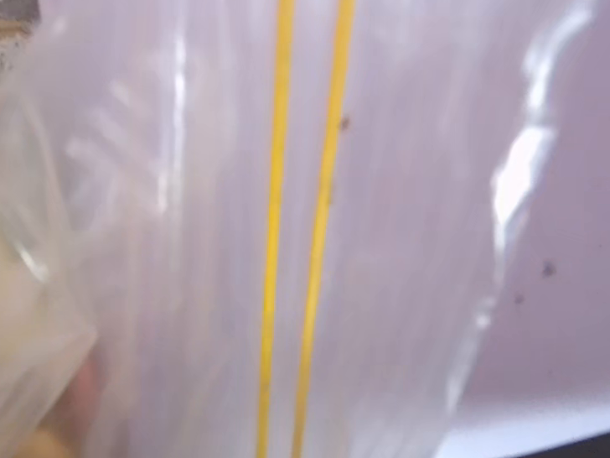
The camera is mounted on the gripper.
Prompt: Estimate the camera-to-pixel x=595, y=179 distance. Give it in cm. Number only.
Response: 16.4

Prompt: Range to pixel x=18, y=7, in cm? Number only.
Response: 14.8

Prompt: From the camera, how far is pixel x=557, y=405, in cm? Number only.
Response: 15.7

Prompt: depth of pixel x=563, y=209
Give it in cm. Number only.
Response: 16.2

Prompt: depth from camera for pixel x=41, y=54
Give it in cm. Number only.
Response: 14.3

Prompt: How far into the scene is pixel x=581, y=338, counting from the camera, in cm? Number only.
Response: 16.0

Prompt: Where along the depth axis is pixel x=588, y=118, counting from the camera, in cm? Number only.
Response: 16.5

